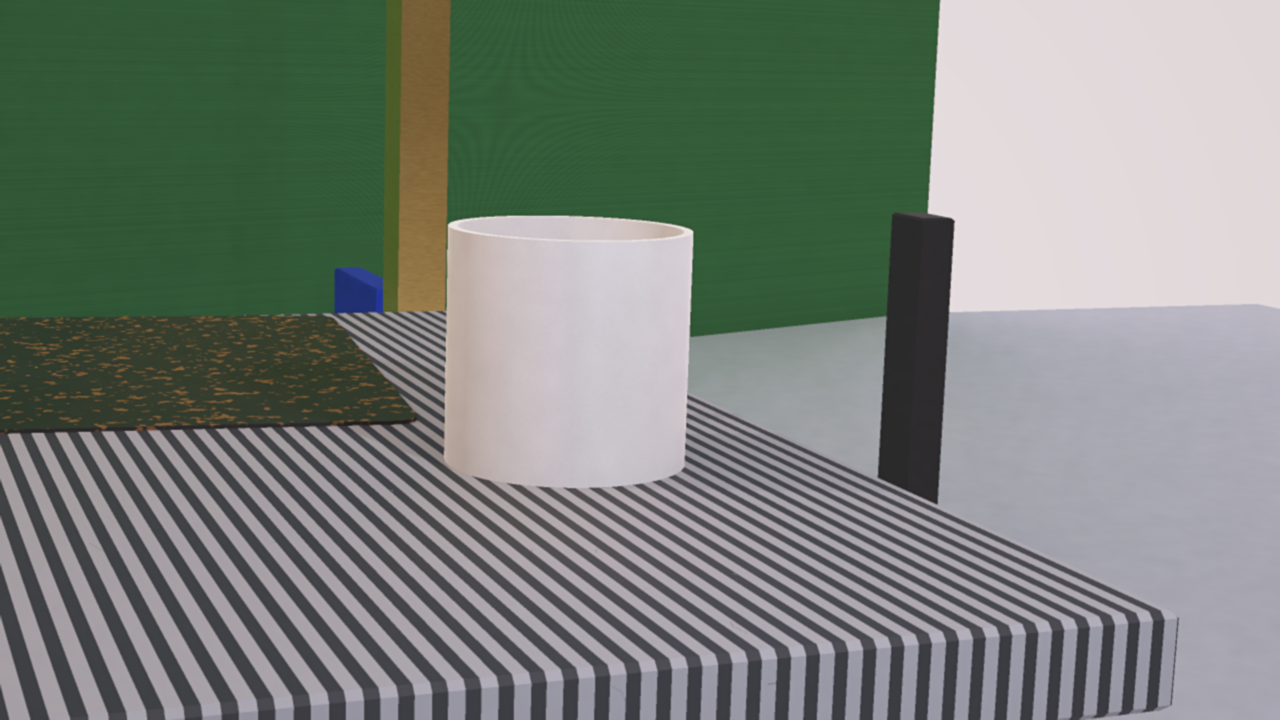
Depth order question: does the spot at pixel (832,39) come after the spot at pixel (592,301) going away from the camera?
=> yes
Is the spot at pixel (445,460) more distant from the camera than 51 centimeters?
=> yes
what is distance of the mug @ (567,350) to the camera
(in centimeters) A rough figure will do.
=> 64 centimeters
